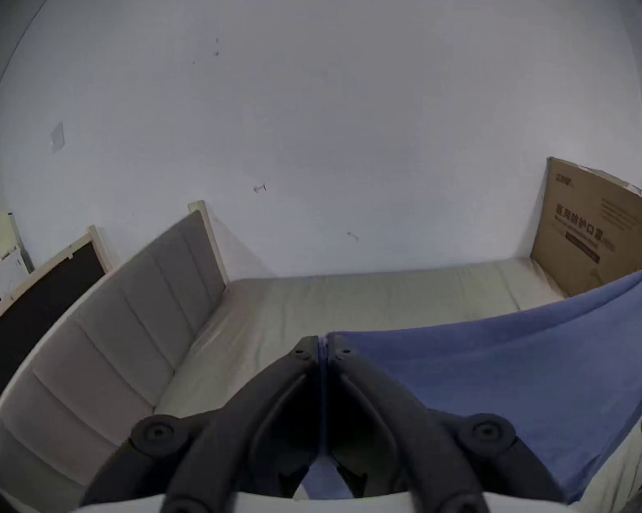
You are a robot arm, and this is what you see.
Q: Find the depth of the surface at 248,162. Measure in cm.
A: 78.5 cm
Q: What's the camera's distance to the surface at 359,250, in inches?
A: 36.8 in
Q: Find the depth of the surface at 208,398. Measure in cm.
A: 51.9 cm
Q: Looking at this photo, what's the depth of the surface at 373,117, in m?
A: 0.677 m
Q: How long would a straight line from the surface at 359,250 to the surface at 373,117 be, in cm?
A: 51.0 cm
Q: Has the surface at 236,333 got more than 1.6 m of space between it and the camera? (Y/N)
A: N
